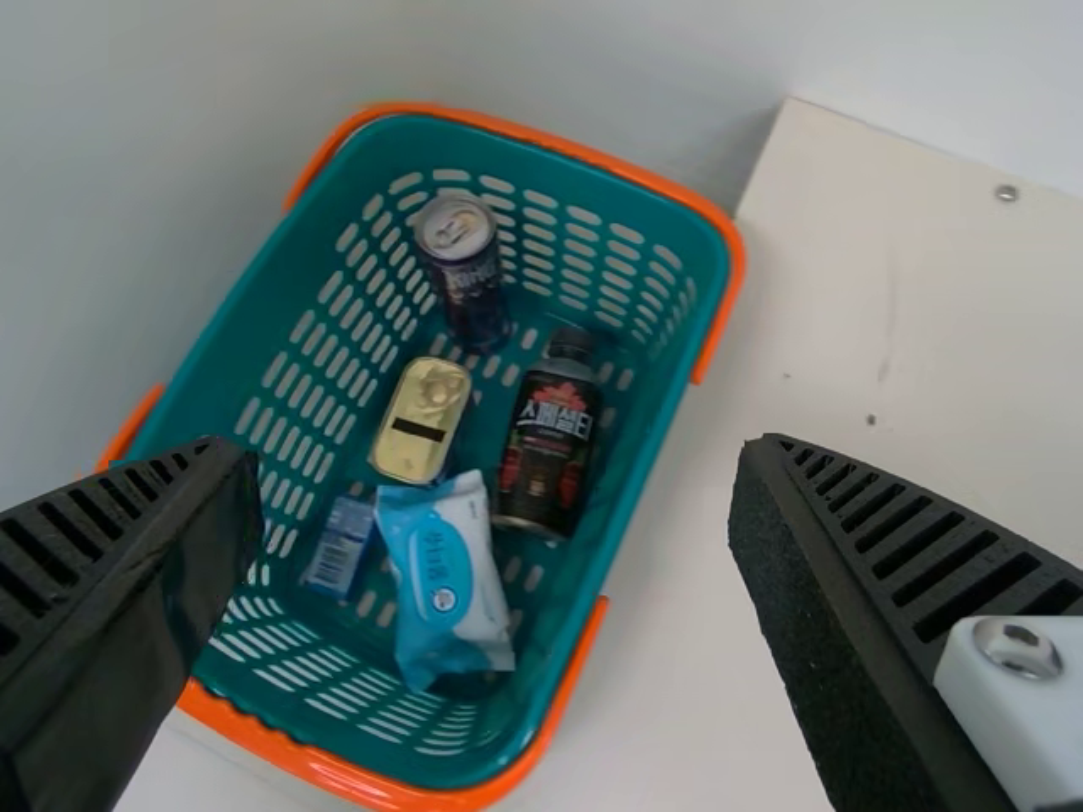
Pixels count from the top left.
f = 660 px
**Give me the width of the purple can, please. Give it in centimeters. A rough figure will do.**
5

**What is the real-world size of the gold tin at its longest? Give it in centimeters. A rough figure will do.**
10

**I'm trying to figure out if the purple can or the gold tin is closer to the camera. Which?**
purple can

